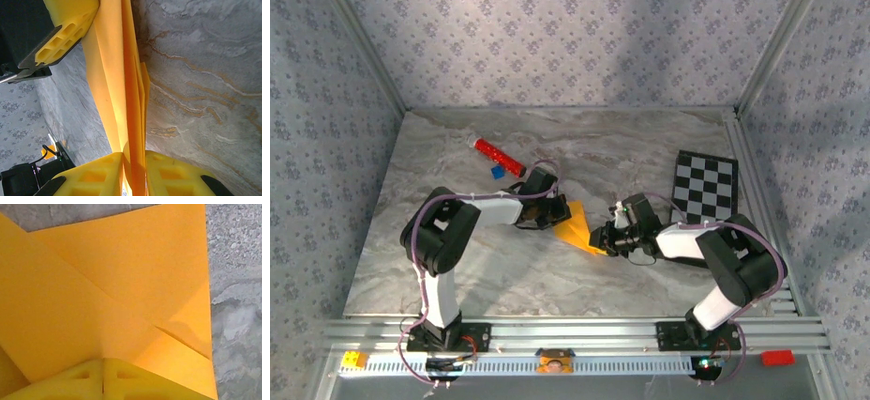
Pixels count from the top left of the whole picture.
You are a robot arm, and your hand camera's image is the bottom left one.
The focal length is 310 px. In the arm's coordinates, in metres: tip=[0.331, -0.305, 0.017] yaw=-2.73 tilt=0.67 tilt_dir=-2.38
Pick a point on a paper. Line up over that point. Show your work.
Paper: pixel (76, 283)
Going straight down, the gripper lands at: (98, 375)
Error right in the image ≈ -0.007 m
Error up in the image ≈ 0.031 m
Image right, in the arm's axes = (cos(yaw), sin(yaw)) = (cos(-2.73), sin(-2.73)) = (-0.916, -0.400)
Image up, in the arm's axes = (-sin(yaw), cos(yaw)) = (0.400, -0.916)
Move = error right · image right + error up · image up = -0.007 · (-0.916, -0.400) + 0.031 · (0.400, -0.916) = (0.019, -0.026) m
Goal = tip + move = (0.331, -0.305) + (0.019, -0.026) = (0.350, -0.331) m
Length of the move = √(0.019² + (-0.026)²) = 0.032 m
Lined up already (within 0.02 m)? 0.032 ≥ 0.02, so no
